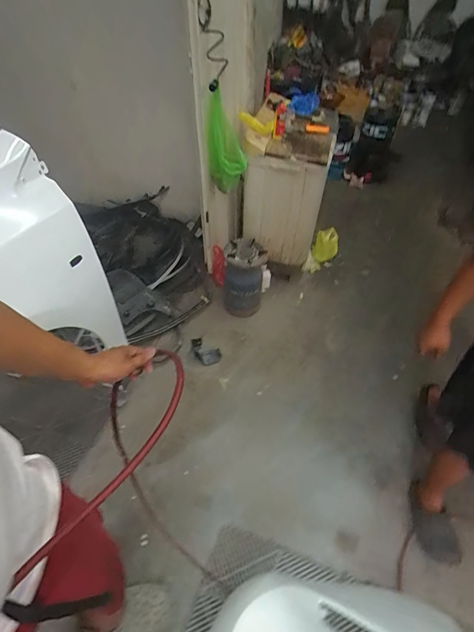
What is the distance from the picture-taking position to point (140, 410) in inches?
58.26

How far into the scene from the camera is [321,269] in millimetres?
2183

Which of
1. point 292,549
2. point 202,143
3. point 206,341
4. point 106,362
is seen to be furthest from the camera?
point 206,341

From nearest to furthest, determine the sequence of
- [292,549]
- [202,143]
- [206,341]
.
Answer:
1. [292,549]
2. [202,143]
3. [206,341]

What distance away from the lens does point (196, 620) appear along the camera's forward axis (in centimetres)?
104.5

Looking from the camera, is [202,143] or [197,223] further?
[197,223]

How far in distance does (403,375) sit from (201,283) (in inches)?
43.63

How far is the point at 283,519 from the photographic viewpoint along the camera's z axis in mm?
1277

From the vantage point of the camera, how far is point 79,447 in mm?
1372

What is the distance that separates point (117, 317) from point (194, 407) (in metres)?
0.599

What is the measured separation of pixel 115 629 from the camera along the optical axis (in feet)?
3.311

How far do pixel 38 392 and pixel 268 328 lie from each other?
109.3cm

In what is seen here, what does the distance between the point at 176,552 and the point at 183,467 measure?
27.9 cm

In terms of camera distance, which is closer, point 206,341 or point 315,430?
point 315,430

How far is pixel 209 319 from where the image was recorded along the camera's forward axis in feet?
6.056

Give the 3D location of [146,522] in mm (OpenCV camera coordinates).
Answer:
(-315, 722, 1243)

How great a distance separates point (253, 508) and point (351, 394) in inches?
27.57

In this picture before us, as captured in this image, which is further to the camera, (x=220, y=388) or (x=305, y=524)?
(x=220, y=388)

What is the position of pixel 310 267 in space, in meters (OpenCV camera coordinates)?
(0.458, -0.301, 2.216)

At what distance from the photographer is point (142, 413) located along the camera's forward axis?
147.5cm

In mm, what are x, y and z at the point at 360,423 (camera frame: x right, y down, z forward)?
(542, 471, 1564)

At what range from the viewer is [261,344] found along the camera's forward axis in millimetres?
1836

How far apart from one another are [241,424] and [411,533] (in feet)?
2.333
